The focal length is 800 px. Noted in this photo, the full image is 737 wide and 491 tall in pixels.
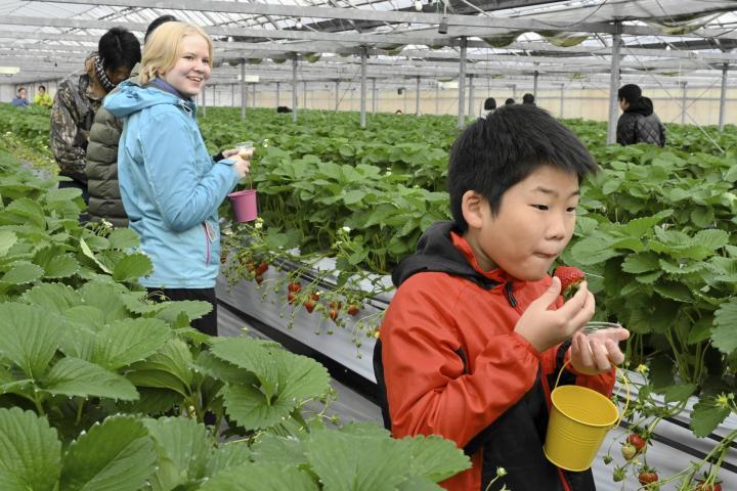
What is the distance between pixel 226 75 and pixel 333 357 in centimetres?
3229

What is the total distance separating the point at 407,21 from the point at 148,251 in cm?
938

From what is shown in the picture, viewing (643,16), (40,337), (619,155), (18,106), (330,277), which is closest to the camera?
(40,337)

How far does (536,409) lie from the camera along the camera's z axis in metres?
1.63

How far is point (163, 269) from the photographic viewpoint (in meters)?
3.13

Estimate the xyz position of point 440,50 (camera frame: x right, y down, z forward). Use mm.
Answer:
(2262, -6112, 25219)

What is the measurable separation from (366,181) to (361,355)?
1.03 metres

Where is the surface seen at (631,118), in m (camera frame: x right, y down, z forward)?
(2.81, -1.37, 8.62)

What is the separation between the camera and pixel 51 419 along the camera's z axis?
1161 mm

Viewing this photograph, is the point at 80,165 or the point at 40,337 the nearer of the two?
the point at 40,337

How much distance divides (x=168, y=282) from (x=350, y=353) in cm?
132

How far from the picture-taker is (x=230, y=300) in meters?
5.70

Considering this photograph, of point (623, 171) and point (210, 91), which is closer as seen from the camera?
point (623, 171)

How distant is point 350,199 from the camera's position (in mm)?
4016

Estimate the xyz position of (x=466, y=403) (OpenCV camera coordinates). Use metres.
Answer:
(0.17, 0.28, 1.44)

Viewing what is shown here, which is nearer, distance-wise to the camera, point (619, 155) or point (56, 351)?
point (56, 351)

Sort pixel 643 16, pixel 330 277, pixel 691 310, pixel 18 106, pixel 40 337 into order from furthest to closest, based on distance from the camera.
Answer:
pixel 18 106 → pixel 643 16 → pixel 330 277 → pixel 691 310 → pixel 40 337

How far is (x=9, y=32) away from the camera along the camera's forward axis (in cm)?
1731

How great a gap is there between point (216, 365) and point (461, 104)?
14202 mm

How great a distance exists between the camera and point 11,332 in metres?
1.12

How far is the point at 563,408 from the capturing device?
1.52m

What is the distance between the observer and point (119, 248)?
2.48 m

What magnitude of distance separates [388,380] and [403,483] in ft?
2.43
